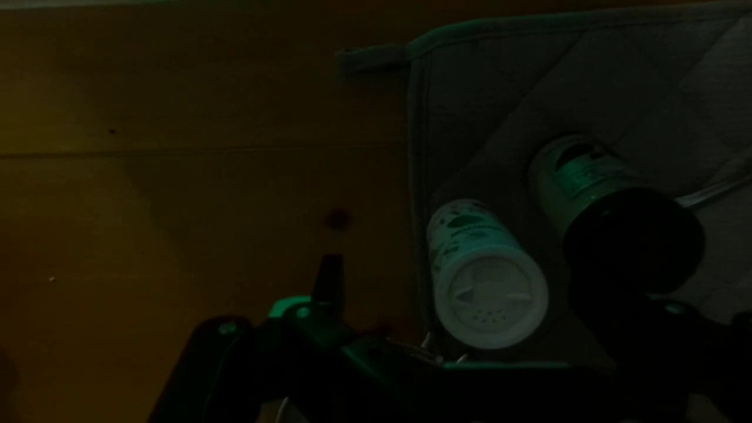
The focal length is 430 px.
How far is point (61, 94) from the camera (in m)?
0.244
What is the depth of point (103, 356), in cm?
28.3
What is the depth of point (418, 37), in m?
0.223
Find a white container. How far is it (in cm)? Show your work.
Pixel: (489, 279)
Endpoints: (436, 312), (518, 243)
Span in pixels = sqrt((518 - 436)^2 + (312 - 243)^2) = 107 px
Actual span: about 4.0 cm
Distance from the camera = focal length * actual span / span in pixels = 430 * 4.0 / 107 = 16.1 cm
